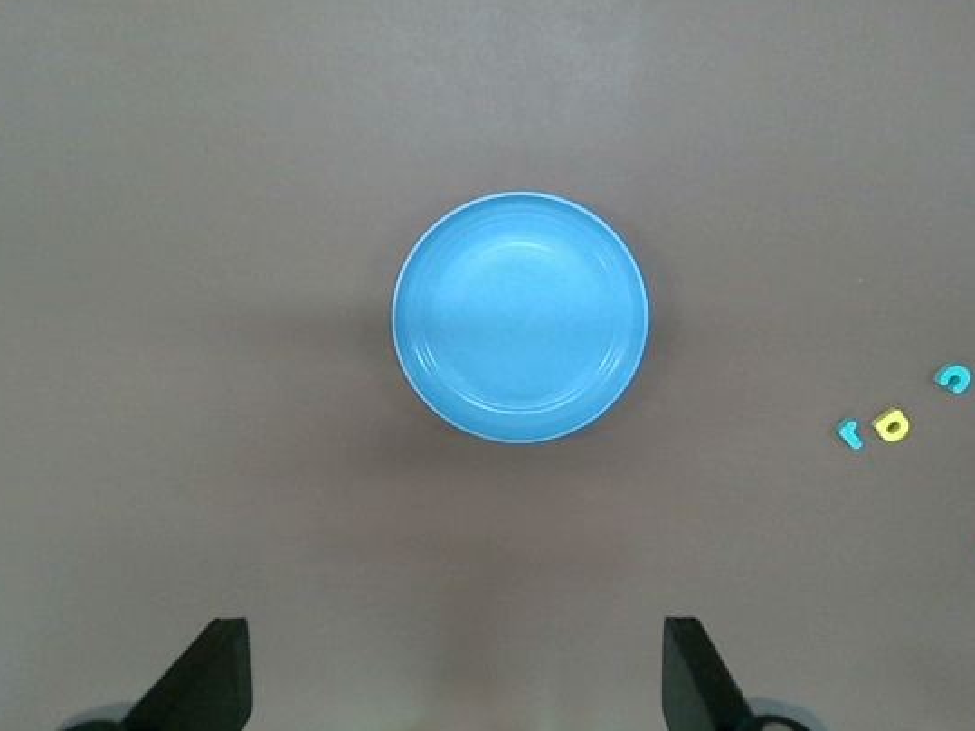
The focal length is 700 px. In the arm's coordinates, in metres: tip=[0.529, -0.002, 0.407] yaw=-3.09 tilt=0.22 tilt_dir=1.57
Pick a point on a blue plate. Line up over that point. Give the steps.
Blue plate: at (520, 297)
Spot straight below the gripper: (494, 291)
Offset right in the picture ≈ 0.020 m
Offset up in the picture ≈ -0.005 m
Picture right, in the arm's axes = (cos(yaw), sin(yaw)) = (cos(-3.09), sin(-3.09)) = (-0.999, -0.052)
Picture up, in the arm's axes = (-sin(yaw), cos(yaw)) = (0.052, -0.999)
Move = offset right × picture right + offset up × picture up = 0.020 × (-0.999, -0.052) + (-0.005) × (0.052, -0.999) = (-0.020, 0.004) m
Goal = tip + move = (0.529, -0.002) + (-0.020, 0.004) = (0.509, 0.002) m
Distance to move = √((-0.020)² + 0.004²) = 0.02040 m
Already lined up (within 0.02 m)? 0.02040 ≥ 0.02, so no
